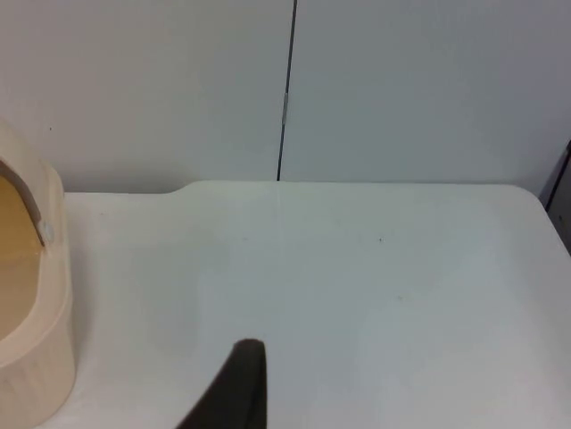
As for the surface at column 394, row 95 and the box near column 36, row 331, the farther away is the surface at column 394, row 95.
The surface at column 541, row 95 has a depth from the camera of 70 centimeters.
In this image, the depth of the surface at column 294, row 181 is roughly 79 centimeters.
